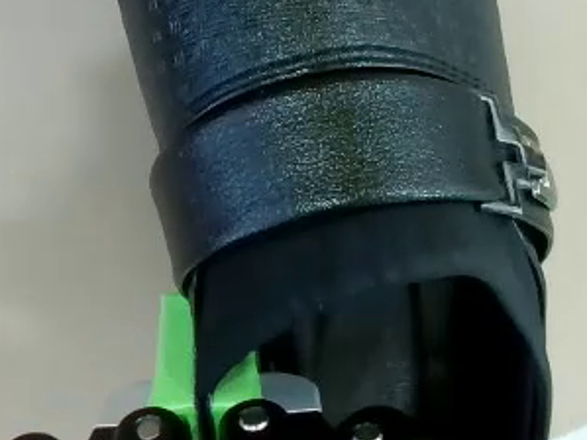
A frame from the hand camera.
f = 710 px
- Measure how much further back the spot at (28, 181) is relative to the spot at (517, 242). I need it in cm. Number only.
= 7.0
- Measure how much further back the spot at (16, 368) is relative to the spot at (99, 55). I need it in cm. Number only.
= 3.4
- Measure how much further back the spot at (106, 144) is relative to the spot at (340, 142). I need it in cm. Number only.
= 7.9
- Quick check: how far is the spot at (106, 144) from the spot at (28, 181)? I need it in cm. Number only.
= 2.5
- depth of the spot at (14, 126)
I need it in cm. Number only.
= 18.4
